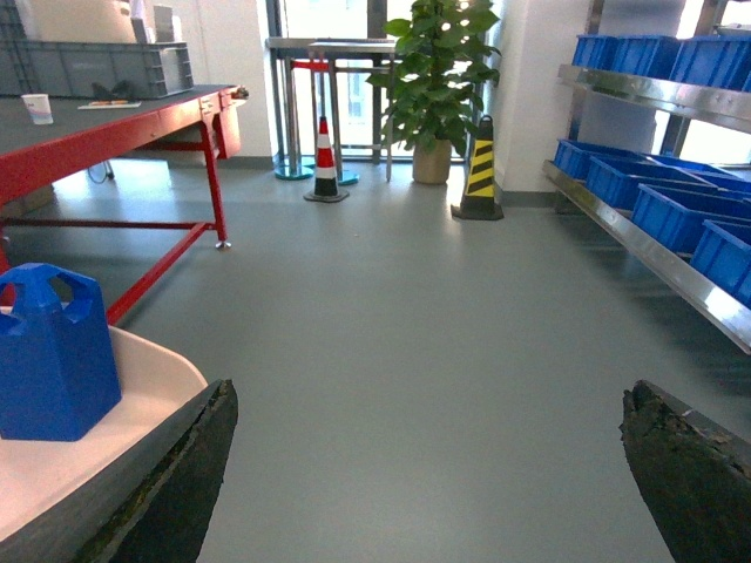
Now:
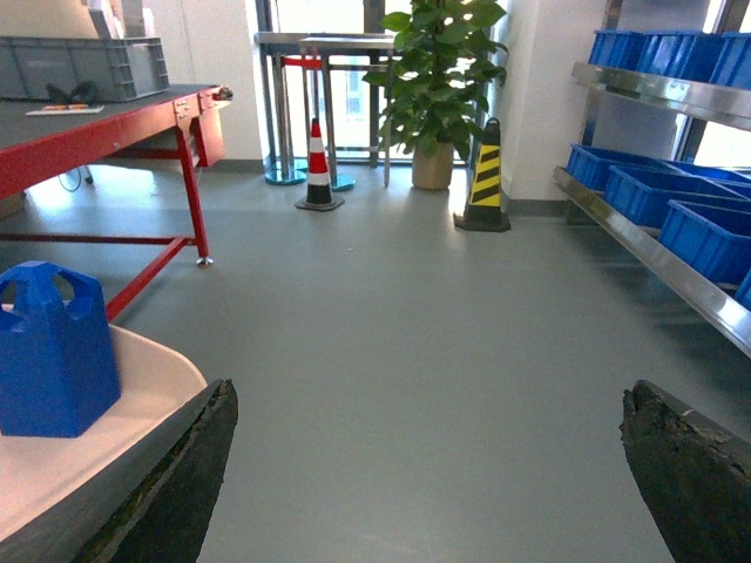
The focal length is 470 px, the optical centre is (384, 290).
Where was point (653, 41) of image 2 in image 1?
[624, 45]
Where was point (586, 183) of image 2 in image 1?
[570, 174]
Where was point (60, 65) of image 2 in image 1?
[101, 66]
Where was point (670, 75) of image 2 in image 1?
[639, 74]
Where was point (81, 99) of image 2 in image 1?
[120, 96]
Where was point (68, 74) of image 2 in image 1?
[108, 74]
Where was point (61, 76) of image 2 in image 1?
[102, 76]
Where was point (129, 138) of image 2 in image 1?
[163, 130]
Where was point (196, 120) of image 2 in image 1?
[217, 116]
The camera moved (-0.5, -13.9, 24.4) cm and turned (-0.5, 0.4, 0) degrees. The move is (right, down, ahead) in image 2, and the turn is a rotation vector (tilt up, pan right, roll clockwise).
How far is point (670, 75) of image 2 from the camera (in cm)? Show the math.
Match in image 1: (639, 74)
Lens distortion: small
Without the rotation = (639, 74) rotated by (0.5, -0.4, 0) degrees = (636, 70)
Disparity in x = 636 − 670 = -34 px
Pixels from centre = 636 − 384 = 252 px
Depth = (focal length × move right − pixels from centre × move ahead) / disparity = (470 × (-0.5) − 252 × 24.4) / (-34) = (-235 − 6148.8) / (-34) = -6383.8 / (-34) = 187.8 cm
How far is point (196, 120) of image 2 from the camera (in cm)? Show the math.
Match in image 1: (217, 116)
Lens distortion: small
Without the rotation = (217, 116) rotated by (0.5, -0.4, 0) degrees = (213, 111)
Disparity in x = 213 − 196 = 17 px
Pixels from centre = 213 − 384 = -171 px
Depth = (focal length × move right − pixels from centre × move ahead) / disparity = (470 × (-0.5) − (-171) × 24.4) / 17 = (-235 − (-4172.4)) / 17 = 3937.4 / 17 = 231.6 cm
